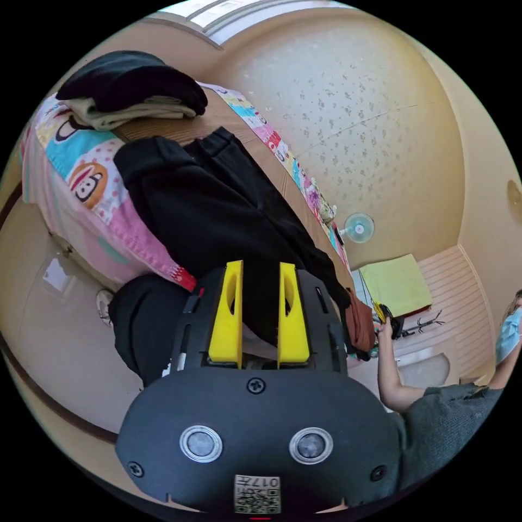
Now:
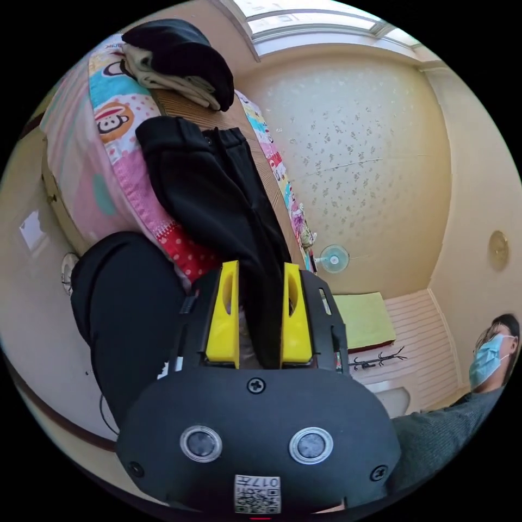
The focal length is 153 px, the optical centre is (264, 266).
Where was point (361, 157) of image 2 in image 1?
[362, 116]
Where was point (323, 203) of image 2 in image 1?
[336, 171]
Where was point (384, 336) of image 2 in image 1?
[420, 301]
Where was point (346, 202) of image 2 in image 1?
[358, 166]
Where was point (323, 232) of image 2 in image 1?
[342, 203]
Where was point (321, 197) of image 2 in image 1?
[331, 166]
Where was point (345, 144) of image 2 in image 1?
[341, 106]
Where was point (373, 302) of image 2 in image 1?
[406, 265]
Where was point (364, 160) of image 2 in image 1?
[366, 119]
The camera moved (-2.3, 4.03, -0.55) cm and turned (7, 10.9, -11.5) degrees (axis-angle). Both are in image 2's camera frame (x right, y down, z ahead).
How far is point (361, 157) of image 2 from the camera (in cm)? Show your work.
In image 1: (362, 116)
Lens distortion: too large to triangulate
Depth ≈ 110.8 cm
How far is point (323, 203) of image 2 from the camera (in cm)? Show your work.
In image 1: (336, 171)
Lens distortion: too large to triangulate
Depth ≈ 151.7 cm
